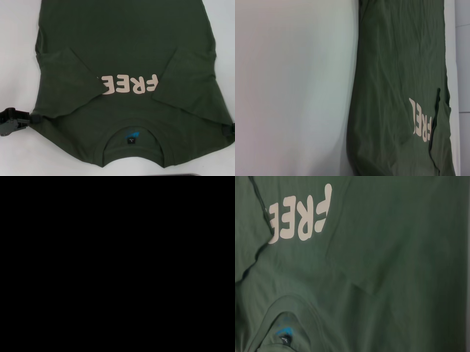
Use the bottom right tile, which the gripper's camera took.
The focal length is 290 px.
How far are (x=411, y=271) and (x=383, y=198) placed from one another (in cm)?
6.8

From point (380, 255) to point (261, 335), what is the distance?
234 mm

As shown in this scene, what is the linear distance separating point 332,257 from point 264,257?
0.163 meters

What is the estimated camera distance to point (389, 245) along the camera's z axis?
0.230 meters

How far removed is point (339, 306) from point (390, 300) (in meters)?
0.065

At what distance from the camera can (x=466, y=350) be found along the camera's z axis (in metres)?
0.186

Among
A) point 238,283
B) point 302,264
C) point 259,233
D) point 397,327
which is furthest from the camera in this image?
point 238,283

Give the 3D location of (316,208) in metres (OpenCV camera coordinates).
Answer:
(-0.040, -0.061, 0.317)

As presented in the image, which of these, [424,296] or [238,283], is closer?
[424,296]

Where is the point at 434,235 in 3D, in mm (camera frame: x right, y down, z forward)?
(56, -20, 198)

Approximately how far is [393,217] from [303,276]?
0.143 meters

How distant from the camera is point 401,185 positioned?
0.733ft

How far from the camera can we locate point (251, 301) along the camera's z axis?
440 millimetres

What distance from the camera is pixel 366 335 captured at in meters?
0.244

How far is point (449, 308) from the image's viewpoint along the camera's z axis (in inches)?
7.46

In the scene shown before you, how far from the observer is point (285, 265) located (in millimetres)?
363

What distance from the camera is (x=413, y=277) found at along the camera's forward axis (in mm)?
208

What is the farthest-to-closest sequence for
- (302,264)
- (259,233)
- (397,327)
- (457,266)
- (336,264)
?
1. (259,233)
2. (302,264)
3. (336,264)
4. (397,327)
5. (457,266)

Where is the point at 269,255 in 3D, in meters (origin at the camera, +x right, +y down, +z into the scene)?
(-0.115, -0.012, 0.402)

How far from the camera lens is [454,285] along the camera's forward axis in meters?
0.188

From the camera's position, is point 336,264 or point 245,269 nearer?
point 336,264

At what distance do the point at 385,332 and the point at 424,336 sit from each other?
37 mm

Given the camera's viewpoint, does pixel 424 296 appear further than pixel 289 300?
No
